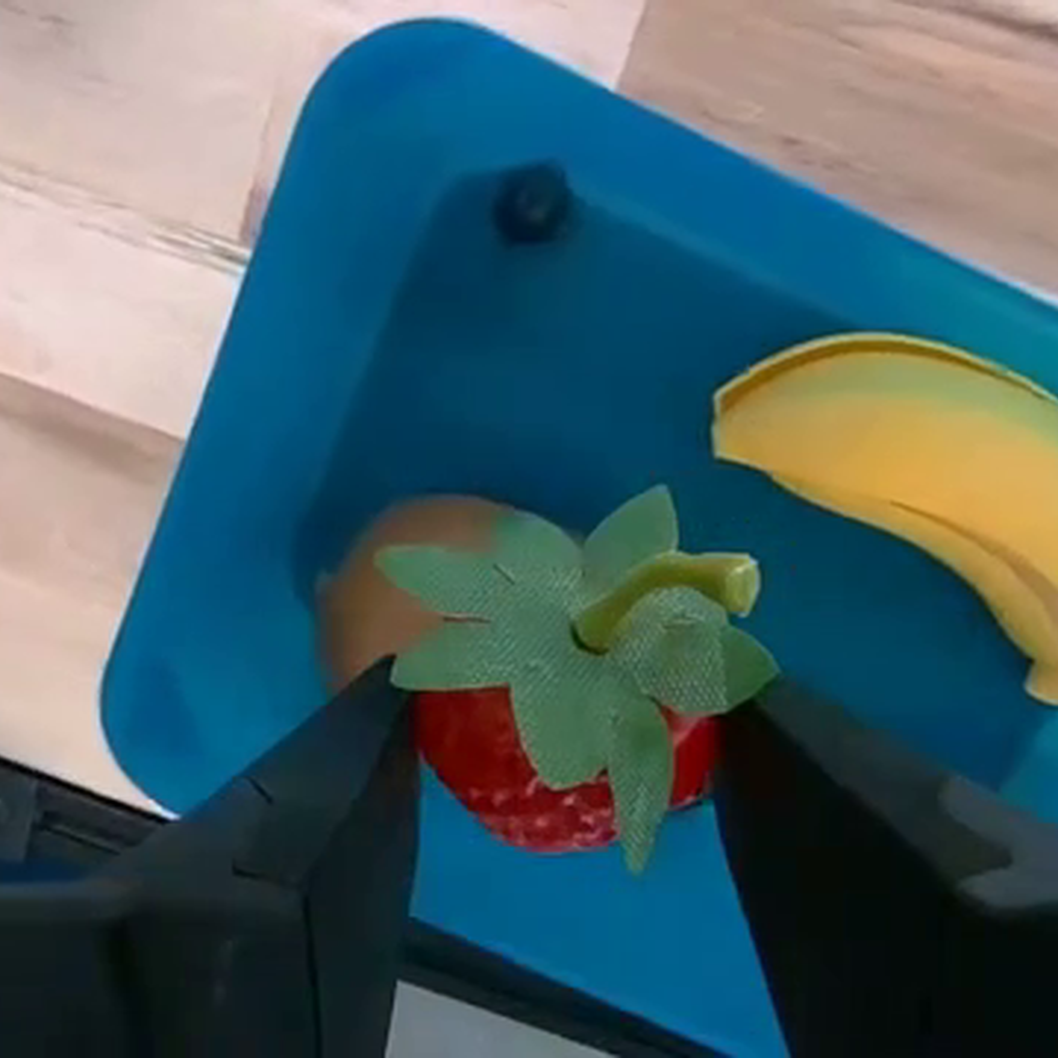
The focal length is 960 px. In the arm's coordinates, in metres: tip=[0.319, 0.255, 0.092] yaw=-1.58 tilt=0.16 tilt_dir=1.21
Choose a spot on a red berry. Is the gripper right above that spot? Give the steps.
Red berry: pixel (556, 821)
Spot straight below the gripper: (579, 689)
Gap right in the image: about -0.001 m
Gap up in the image: about -0.005 m
Image right, in the arm's axes = (cos(yaw), sin(yaw)) = (cos(-1.58), sin(-1.58)) = (-0.009, -1.000)
Image up, in the arm's axes = (-sin(yaw), cos(yaw)) = (1.000, -0.009)
Move = gap right * image right + gap up * image up = -0.001 * (-0.009, -1.000) + (-0.005) * (1.000, -0.009) = (-0.005, 0.001) m
Target = tip + move = (0.319, 0.255) + (-0.005, 0.001) = (0.314, 0.256) m
Distance to move = sqrt((-0.005)^2 + 0.001^2) = 0.005 m
Lined up (within 0.02 m)? 0.005 < 0.02, so yes
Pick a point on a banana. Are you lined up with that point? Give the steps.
Banana: pixel (909, 436)
Spot straight below the gripper: (579, 689)
Gap right in the image: about 0.051 m
Gap up in the image: about 0.016 m
Image right, in the arm's axes = (cos(yaw), sin(yaw)) = (cos(-1.58), sin(-1.58)) = (-0.009, -1.000)
Image up, in the arm's axes = (-sin(yaw), cos(yaw)) = (1.000, -0.009)
Move = gap right * image right + gap up * image up = 0.051 * (-0.009, -1.000) + 0.016 * (1.000, -0.009) = (0.016, -0.051) m
Target = tip + move = (0.319, 0.255) + (0.016, -0.051) = (0.335, 0.204) m
Distance to move = sqrt(0.016^2 + (-0.051)^2) = 0.053 m
Lined up (within 0.02 m)? 0.053 >= 0.02, so no
